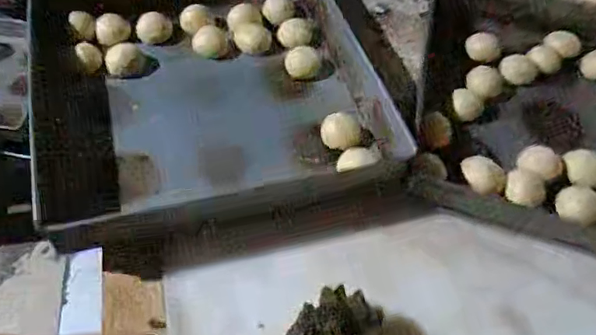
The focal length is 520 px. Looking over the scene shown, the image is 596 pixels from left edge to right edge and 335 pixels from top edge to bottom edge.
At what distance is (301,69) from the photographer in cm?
74.0

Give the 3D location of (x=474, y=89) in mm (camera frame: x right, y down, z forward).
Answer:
(252, -114, 779)

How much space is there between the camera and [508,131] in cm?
74.7

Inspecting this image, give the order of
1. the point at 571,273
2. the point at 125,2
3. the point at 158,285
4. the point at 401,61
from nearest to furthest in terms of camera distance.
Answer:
the point at 158,285 → the point at 571,273 → the point at 125,2 → the point at 401,61

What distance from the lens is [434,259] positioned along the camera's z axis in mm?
628

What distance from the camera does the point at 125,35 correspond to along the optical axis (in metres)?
0.769

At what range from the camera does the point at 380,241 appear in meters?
0.626

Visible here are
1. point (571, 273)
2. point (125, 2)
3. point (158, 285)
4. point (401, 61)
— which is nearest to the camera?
point (158, 285)

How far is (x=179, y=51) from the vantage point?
74.0 cm

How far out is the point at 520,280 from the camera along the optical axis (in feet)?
2.043

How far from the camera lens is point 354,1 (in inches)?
38.12

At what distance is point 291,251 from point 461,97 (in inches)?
13.94

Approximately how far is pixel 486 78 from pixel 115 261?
0.578m

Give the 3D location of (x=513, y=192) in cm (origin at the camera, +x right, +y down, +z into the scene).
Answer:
(25.8, 2.8, 66.2)

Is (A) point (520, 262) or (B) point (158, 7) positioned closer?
(A) point (520, 262)

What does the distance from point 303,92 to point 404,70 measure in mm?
173

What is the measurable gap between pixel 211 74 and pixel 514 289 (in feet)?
1.535

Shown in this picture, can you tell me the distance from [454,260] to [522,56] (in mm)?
373

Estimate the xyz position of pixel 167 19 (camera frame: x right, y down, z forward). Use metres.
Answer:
(-0.195, -0.221, 0.755)

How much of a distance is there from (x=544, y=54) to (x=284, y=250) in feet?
1.740

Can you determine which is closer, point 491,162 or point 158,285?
point 158,285

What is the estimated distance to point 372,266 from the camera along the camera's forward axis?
0.615m

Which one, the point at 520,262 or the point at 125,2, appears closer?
the point at 520,262
